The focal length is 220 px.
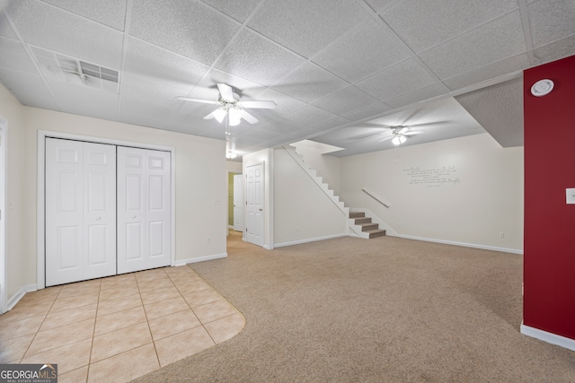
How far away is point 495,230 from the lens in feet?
16.6

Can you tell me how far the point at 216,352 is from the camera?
71.2 inches

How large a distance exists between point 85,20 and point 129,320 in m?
2.68

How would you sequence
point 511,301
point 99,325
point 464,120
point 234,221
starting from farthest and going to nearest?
1. point 234,221
2. point 464,120
3. point 511,301
4. point 99,325

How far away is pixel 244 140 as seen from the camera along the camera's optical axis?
15.8 ft

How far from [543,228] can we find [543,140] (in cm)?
79

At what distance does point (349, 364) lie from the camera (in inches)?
65.5

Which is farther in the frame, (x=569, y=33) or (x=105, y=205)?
(x=105, y=205)

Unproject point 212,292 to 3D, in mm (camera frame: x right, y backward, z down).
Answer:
(-1018, -2971, 1378)

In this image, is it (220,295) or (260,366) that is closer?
(260,366)

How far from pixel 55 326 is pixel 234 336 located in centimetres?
184

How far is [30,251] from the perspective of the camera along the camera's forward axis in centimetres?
302

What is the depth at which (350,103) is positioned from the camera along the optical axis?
2.92 m

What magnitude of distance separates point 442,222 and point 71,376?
281 inches

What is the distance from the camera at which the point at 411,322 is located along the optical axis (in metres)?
2.22

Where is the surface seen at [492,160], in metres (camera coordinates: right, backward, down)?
(4.76, -5.08, -0.73)

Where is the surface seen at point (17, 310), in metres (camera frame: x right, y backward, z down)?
(-3.05, -2.47, 1.35)

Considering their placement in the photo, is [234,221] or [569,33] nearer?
[569,33]

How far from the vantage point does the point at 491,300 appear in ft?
8.75

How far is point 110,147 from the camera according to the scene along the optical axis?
3.61 meters

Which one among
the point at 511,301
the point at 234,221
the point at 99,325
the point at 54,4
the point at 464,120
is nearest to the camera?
the point at 54,4

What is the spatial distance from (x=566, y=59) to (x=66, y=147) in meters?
5.93

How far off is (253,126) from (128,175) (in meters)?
2.32
